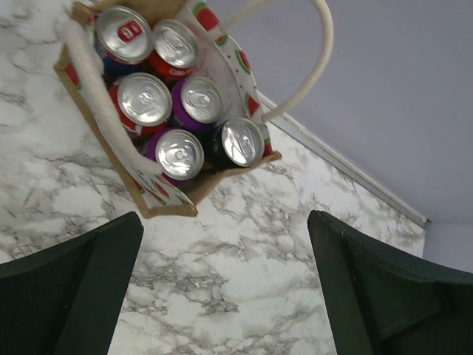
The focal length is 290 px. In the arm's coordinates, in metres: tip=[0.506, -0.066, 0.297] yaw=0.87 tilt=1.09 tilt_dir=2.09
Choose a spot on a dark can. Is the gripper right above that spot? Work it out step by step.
Dark can: pixel (235, 146)
Where the gripper would land: (116, 215)
Offset right in the image ≈ 0.089 m
Offset up in the image ≈ 0.073 m
Image right, in the arm's axes = (cos(yaw), sin(yaw)) = (cos(0.87), sin(0.87)) = (0.645, 0.764)
Image up, in the arm's axes = (-sin(yaw), cos(yaw)) = (-0.764, 0.645)
Move = offset right × image right + offset up × image up = 0.089 × (0.645, 0.764) + 0.073 × (-0.764, 0.645) = (0.002, 0.115) m
Target = tip + move = (0.506, -0.066) + (0.002, 0.115) = (0.508, 0.049) m
Distance to move = √(0.002² + 0.115²) = 0.115 m
Lined up (within 0.02 m)? 0.115 ≥ 0.02, so no
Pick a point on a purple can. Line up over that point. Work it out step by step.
Purple can: pixel (196, 95)
Where the gripper would land: (116, 215)
Offset right in the image ≈ 0.055 m
Offset up in the image ≈ 0.133 m
Image right, in the arm's axes = (cos(yaw), sin(yaw)) = (cos(0.87), sin(0.87)) = (0.645, 0.764)
Image up, in the arm's axes = (-sin(yaw), cos(yaw)) = (-0.764, 0.645)
Move = offset right × image right + offset up × image up = 0.055 × (0.645, 0.764) + 0.133 × (-0.764, 0.645) = (-0.066, 0.128) m
Target = tip + move = (0.506, -0.066) + (-0.066, 0.128) = (0.440, 0.062) m
Distance to move = √((-0.066)² + 0.128²) = 0.144 m
Lined up to begin with (within 0.02 m)? 0.144 ≥ 0.02, so no
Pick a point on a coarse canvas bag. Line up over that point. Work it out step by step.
Coarse canvas bag: pixel (222, 63)
Where the gripper would land: (116, 215)
Offset right in the image ≈ 0.088 m
Offset up in the image ≈ 0.179 m
Image right, in the arm's axes = (cos(yaw), sin(yaw)) = (cos(0.87), sin(0.87)) = (0.645, 0.764)
Image up, in the arm's axes = (-sin(yaw), cos(yaw)) = (-0.764, 0.645)
Move = offset right × image right + offset up × image up = 0.088 × (0.645, 0.764) + 0.179 × (-0.764, 0.645) = (-0.080, 0.183) m
Target = tip + move = (0.506, -0.066) + (-0.080, 0.183) = (0.426, 0.117) m
Distance to move = √((-0.080)² + 0.183²) = 0.200 m
Lined up to begin with (within 0.02 m)? 0.200 ≥ 0.02, so no
